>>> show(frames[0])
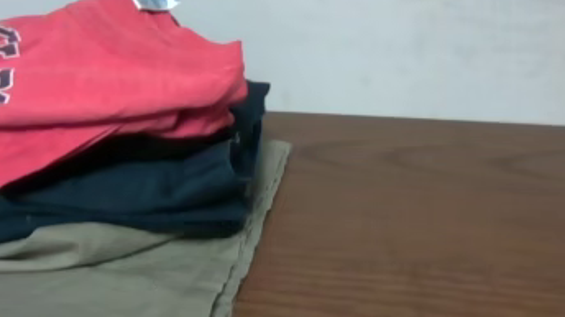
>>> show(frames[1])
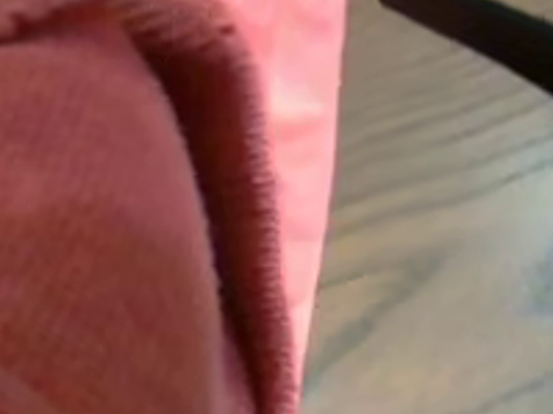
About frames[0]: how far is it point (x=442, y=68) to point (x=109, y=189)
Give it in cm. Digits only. 38
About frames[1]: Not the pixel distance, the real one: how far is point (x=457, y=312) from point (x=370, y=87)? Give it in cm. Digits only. 9
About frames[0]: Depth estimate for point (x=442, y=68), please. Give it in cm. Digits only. 58
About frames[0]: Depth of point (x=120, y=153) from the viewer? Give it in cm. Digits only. 36
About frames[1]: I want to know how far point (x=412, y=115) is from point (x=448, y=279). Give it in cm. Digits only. 6
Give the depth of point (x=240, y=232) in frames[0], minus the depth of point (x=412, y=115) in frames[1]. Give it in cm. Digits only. 13
